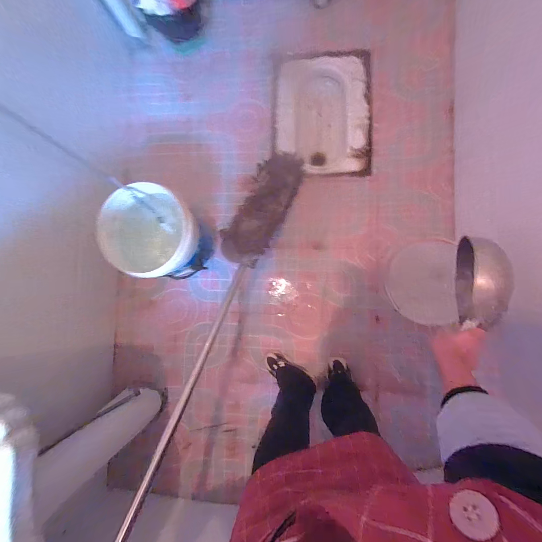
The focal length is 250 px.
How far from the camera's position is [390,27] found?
1.077 metres

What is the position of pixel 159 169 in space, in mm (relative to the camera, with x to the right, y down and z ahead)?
(-537, -484, 1203)

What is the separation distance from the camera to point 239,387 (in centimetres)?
114.4

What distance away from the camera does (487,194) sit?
94.9 centimetres

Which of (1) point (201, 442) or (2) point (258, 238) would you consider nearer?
(2) point (258, 238)

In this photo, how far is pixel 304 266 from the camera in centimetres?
113.7

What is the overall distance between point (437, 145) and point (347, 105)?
0.438 m

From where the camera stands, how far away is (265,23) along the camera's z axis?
113.6 centimetres

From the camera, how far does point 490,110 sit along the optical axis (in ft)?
2.885

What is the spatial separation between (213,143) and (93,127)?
0.507m

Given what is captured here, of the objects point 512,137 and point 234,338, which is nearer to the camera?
point 512,137

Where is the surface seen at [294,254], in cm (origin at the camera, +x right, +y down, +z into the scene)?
(10.6, -7.6, 113.6)

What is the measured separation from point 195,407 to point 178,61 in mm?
1629

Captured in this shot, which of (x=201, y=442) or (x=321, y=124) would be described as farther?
(x=321, y=124)

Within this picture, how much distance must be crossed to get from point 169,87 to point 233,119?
13.72 inches

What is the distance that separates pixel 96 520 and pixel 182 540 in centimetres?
41.6

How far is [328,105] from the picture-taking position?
121.1 centimetres

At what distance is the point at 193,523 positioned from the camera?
1054 mm

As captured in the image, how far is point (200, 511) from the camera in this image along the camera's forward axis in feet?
3.536

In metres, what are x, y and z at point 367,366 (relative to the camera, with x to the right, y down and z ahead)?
(0.419, 0.416, 1.091)

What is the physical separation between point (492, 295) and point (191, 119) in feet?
4.437
